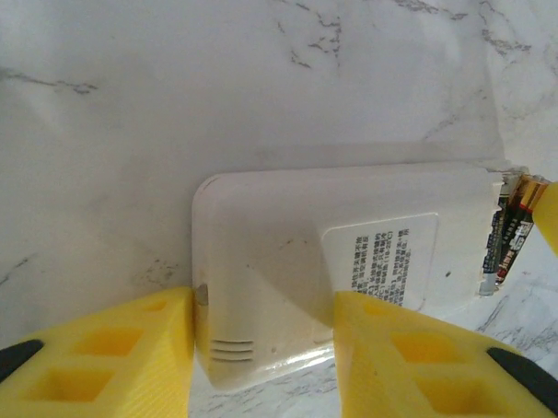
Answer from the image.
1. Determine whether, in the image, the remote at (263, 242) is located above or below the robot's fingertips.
above
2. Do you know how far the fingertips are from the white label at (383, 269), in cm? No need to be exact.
3cm
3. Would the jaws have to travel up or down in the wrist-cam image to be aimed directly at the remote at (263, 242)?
up
